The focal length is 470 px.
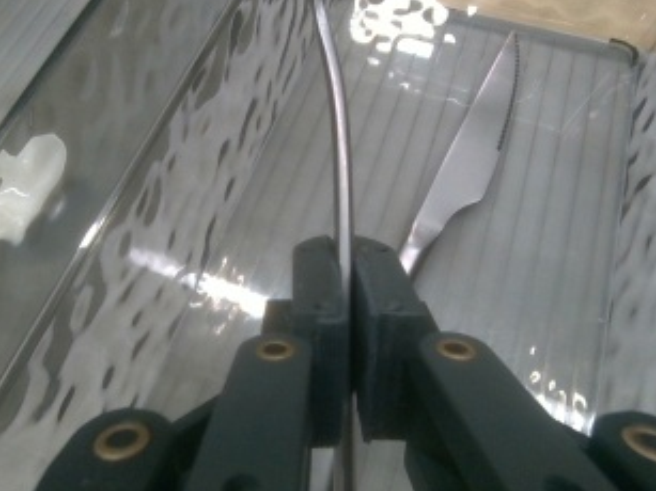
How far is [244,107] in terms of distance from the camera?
6.62 inches

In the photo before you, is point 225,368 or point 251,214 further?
point 251,214

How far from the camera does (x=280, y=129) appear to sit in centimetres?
21.0

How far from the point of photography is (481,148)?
0.21m

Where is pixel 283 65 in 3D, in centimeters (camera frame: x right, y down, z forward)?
(-1.9, -7.7, 19.5)

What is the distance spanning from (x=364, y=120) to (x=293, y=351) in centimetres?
16.2

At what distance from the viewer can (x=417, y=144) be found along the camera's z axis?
20.8 centimetres

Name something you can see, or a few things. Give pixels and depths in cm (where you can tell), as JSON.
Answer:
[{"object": "knife", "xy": [466, 165], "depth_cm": 20.3}, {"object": "thin utensil", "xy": [338, 124]}]

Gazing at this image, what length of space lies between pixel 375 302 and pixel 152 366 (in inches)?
4.41

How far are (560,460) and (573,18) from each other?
0.782 feet

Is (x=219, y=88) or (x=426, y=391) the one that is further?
(x=219, y=88)

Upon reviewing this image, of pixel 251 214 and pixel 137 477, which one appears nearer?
pixel 137 477

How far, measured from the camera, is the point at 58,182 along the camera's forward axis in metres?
0.14

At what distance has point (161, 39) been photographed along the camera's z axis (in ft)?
0.57

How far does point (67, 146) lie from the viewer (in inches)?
5.55

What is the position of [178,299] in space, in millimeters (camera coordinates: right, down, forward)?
(-54, 20, 165)

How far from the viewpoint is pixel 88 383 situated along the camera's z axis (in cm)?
12.1

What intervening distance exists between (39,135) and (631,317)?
19.9 centimetres
